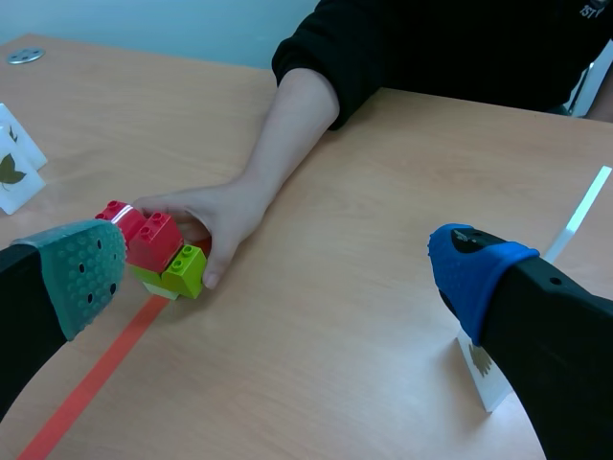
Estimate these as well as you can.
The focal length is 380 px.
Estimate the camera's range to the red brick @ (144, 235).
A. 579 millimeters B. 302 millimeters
B.
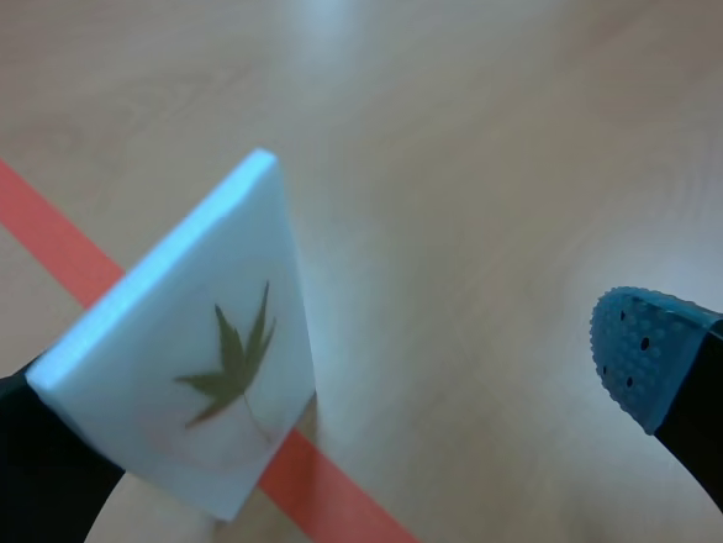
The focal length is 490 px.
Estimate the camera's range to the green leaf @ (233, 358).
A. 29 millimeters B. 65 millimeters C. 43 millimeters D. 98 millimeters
D.
